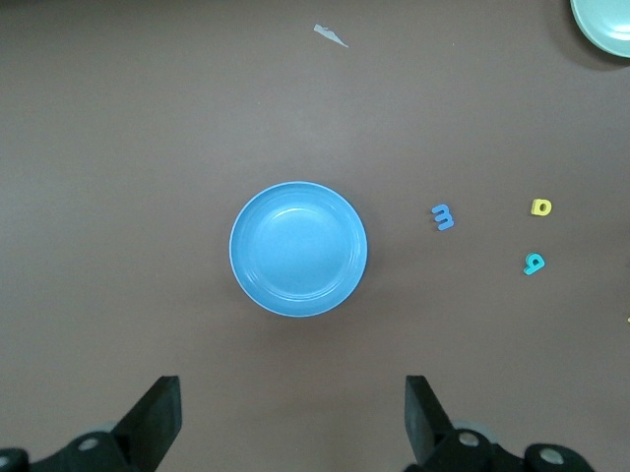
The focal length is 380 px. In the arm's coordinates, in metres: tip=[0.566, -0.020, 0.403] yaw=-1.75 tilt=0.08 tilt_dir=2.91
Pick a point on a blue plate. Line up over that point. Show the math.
Blue plate: pixel (298, 241)
Where the gripper would land: (312, 237)
Offset right in the image ≈ -0.020 m
Offset up in the image ≈ -0.005 m
Image right, in the arm's axes = (cos(yaw), sin(yaw)) = (cos(-1.75), sin(-1.75)) = (-0.178, -0.984)
Image up, in the arm's axes = (-sin(yaw), cos(yaw)) = (0.984, -0.178)
Move = offset right × image right + offset up × image up = -0.020 × (-0.178, -0.984) + (-0.005) × (0.984, -0.178) = (-0.001, 0.021) m
Target = tip + move = (0.566, -0.020) + (-0.001, 0.021) = (0.565, 0.001) m
Length of the move = √((-0.001)² + 0.021²) = 0.021 m
Lined up before moving (within 0.02 m)? 0.021 ≥ 0.02, so no
